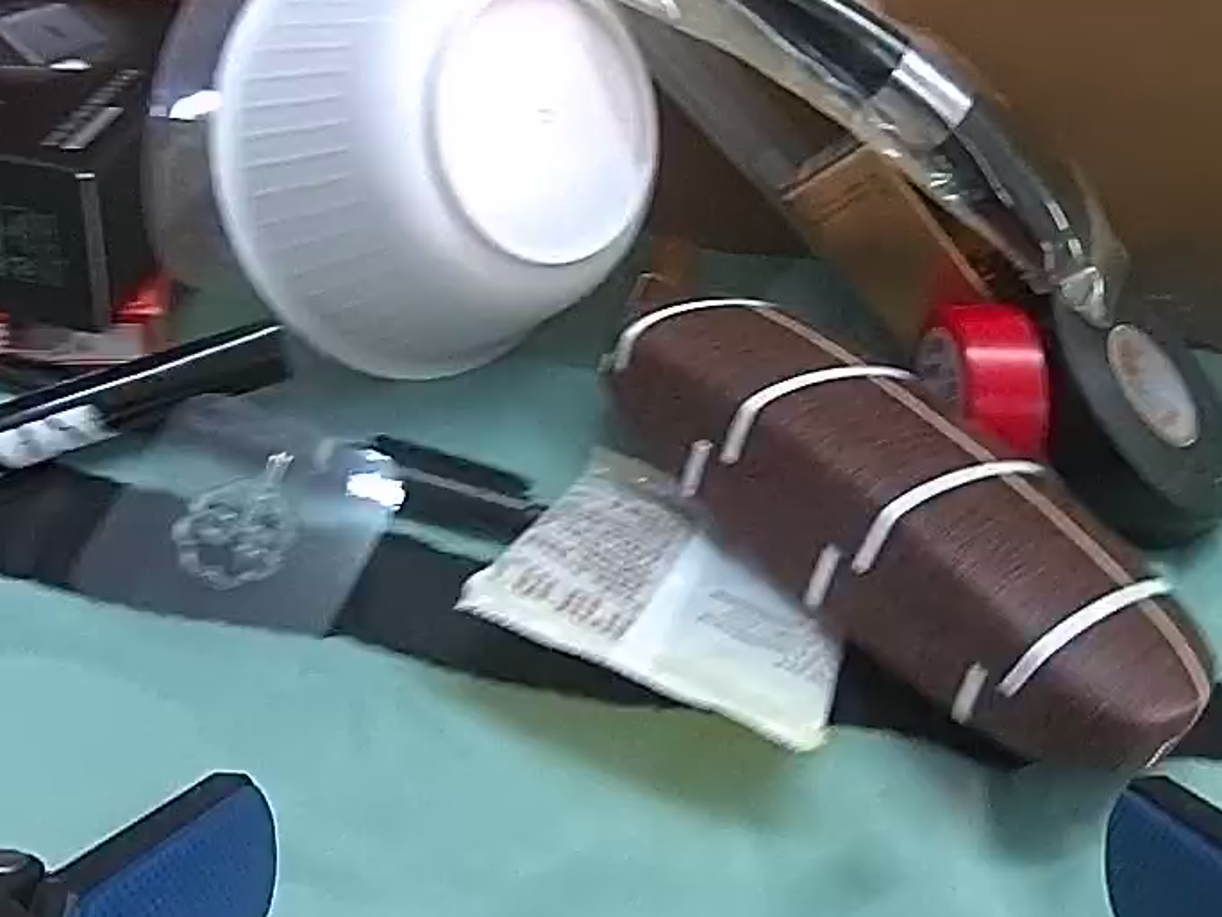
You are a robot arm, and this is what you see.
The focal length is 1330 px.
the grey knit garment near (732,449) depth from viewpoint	grey knit garment not visible
